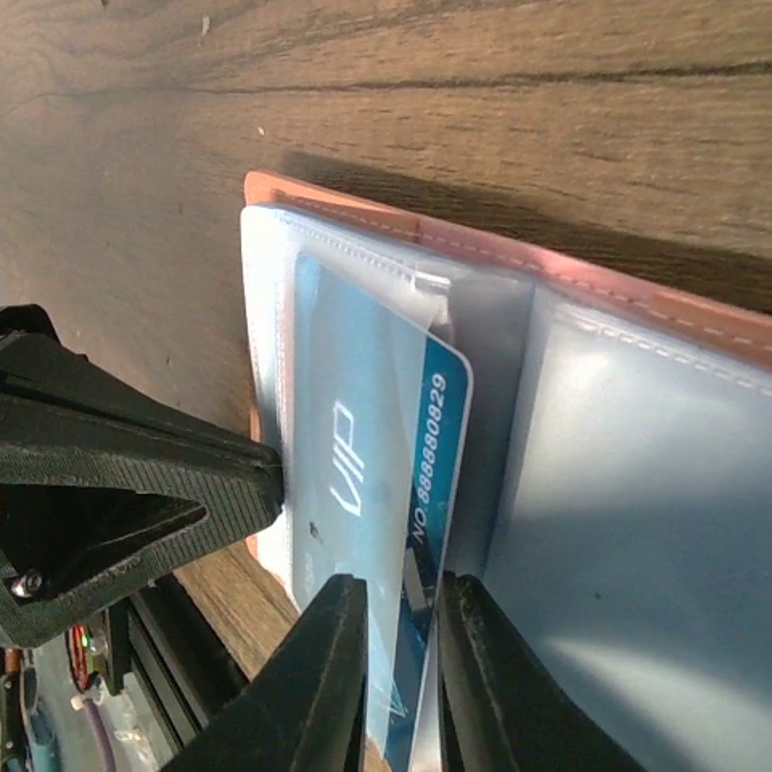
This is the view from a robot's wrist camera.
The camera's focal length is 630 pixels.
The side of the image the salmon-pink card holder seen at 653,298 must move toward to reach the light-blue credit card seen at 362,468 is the left.
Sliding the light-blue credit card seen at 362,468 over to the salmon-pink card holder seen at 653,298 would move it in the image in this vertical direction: up.
